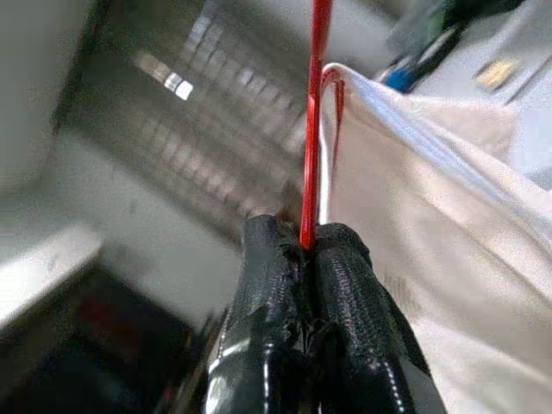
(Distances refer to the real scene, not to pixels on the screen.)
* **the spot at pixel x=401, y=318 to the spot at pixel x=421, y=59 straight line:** 121.5 cm
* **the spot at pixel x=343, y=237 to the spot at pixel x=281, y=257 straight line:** 2.0 cm
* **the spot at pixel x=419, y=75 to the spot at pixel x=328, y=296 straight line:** 123.7 cm
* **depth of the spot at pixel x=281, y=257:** 6.8 cm
